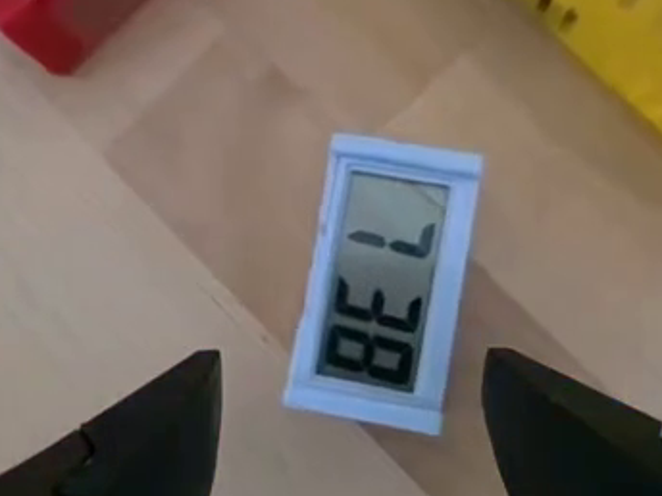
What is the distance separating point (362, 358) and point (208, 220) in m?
0.05

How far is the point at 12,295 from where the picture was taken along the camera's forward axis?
0.16m

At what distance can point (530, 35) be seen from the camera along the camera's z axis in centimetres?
15.8

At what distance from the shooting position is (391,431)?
149 millimetres

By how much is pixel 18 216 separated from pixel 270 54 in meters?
0.08

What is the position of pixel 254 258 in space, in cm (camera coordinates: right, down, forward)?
(-1.9, 0.3, 15.5)

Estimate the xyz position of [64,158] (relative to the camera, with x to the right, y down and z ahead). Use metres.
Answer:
(-0.069, -0.023, 0.160)

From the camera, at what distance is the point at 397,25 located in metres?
0.16

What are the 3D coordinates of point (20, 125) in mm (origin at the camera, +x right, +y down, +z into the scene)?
(-82, -32, 161)

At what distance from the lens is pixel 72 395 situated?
0.503 feet

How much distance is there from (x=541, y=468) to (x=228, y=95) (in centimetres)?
11.5

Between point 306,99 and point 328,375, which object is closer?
point 328,375

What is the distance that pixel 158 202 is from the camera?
15.7cm

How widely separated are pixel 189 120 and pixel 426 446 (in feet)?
0.33

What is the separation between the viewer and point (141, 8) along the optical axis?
16.3 centimetres

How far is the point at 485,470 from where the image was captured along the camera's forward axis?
14.7 centimetres

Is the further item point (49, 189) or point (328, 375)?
point (49, 189)

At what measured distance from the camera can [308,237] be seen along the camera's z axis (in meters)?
0.15

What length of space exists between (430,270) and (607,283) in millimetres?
45

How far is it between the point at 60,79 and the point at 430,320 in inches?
4.45
